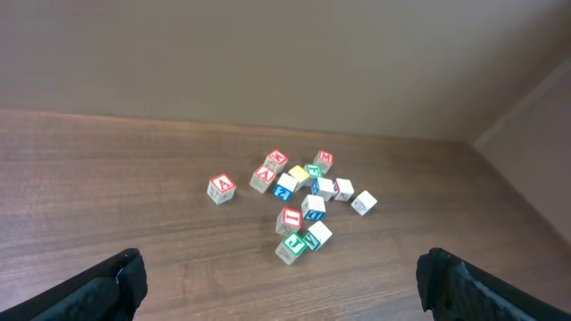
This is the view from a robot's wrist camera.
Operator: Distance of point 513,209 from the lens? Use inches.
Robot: About 30.0 in from the camera.
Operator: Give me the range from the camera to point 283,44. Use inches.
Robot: Close to 19.6 in.
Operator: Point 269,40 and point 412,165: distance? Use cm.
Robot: Roughly 47.8 cm in a straight line.
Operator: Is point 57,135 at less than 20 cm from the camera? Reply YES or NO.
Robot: NO
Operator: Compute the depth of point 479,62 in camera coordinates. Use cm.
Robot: Depth: 68.4 cm.
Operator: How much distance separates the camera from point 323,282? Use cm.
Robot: It's roughly 42.0 cm from the lens.
